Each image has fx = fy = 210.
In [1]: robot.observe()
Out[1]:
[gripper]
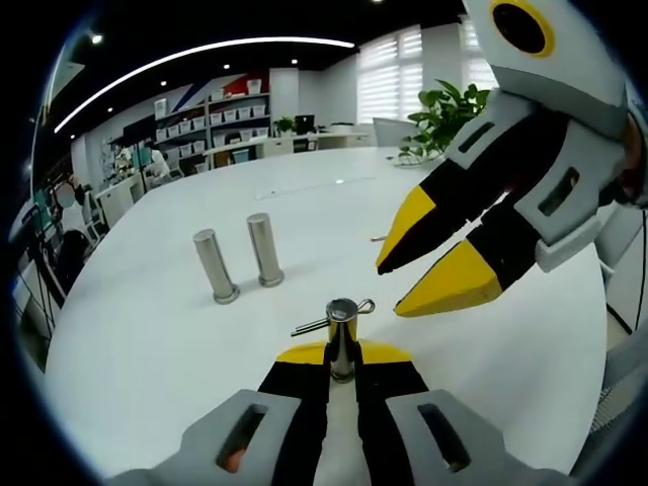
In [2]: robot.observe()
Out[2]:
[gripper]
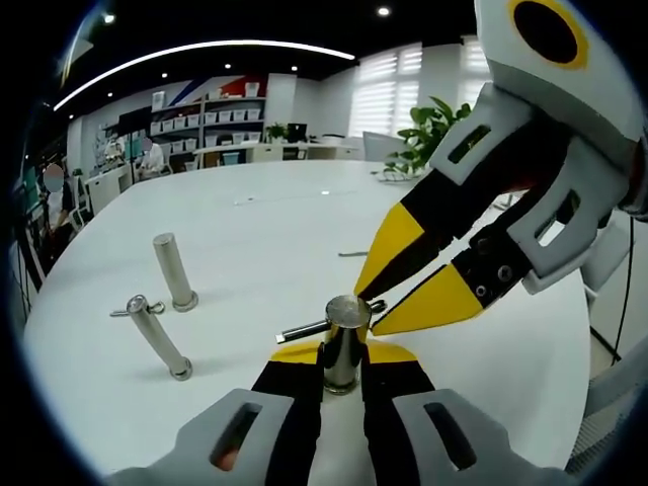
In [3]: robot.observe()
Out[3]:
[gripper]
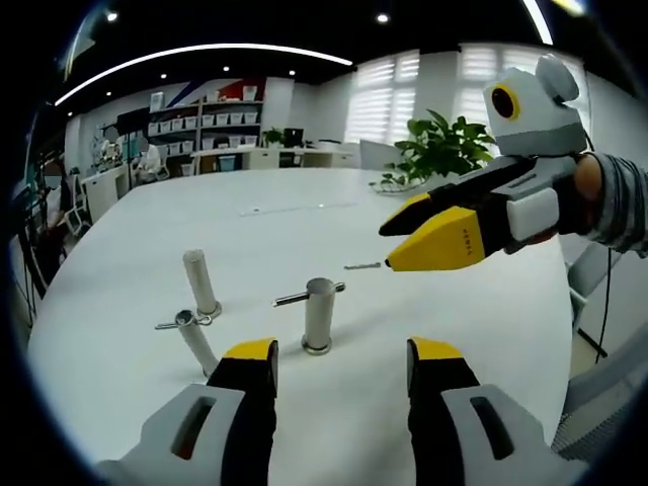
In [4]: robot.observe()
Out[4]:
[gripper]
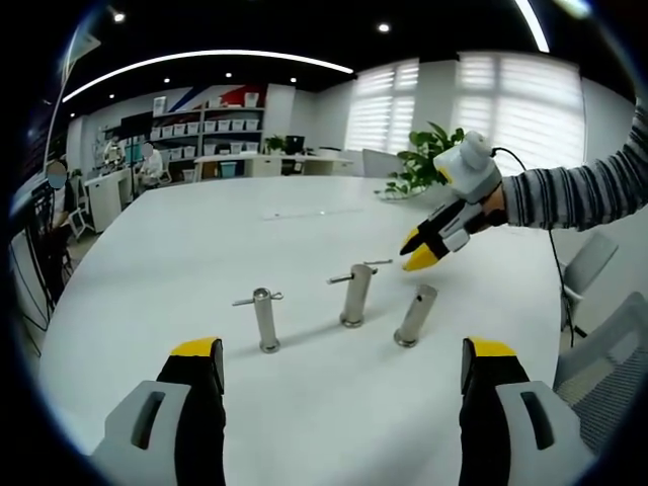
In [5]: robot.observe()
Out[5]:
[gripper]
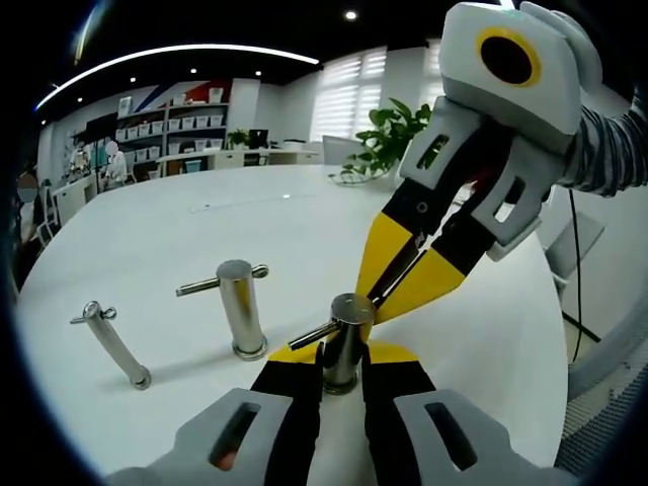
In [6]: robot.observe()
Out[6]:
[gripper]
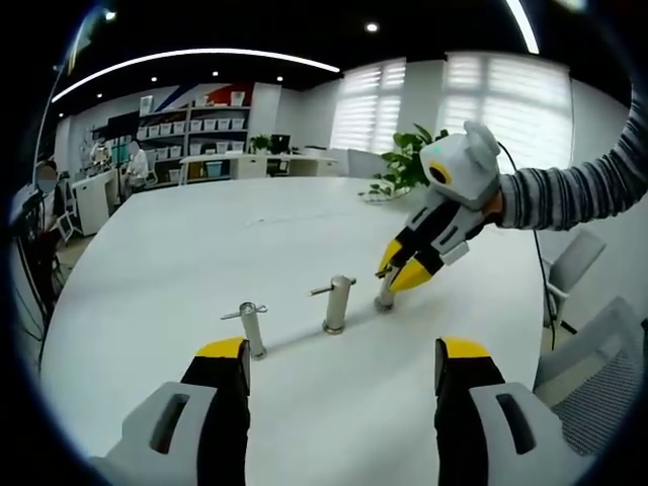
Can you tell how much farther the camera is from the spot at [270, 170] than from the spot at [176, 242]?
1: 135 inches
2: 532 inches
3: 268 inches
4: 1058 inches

1

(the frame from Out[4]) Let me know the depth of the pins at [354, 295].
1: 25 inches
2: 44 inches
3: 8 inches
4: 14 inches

3

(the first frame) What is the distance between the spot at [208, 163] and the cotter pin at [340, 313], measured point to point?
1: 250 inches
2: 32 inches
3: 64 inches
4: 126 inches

4

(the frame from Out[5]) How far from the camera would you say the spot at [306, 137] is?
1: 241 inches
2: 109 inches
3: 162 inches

3

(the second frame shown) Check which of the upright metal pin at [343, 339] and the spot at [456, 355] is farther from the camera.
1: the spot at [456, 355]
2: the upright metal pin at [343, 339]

1

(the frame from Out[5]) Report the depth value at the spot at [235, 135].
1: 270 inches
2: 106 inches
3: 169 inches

2

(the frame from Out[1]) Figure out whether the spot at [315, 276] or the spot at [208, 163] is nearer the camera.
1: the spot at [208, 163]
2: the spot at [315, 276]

2

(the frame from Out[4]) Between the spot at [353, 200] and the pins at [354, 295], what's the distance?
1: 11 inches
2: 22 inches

2

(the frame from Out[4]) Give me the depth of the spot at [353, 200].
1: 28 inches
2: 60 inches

1

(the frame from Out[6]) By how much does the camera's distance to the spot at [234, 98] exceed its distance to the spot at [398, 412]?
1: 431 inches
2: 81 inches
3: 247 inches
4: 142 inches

4

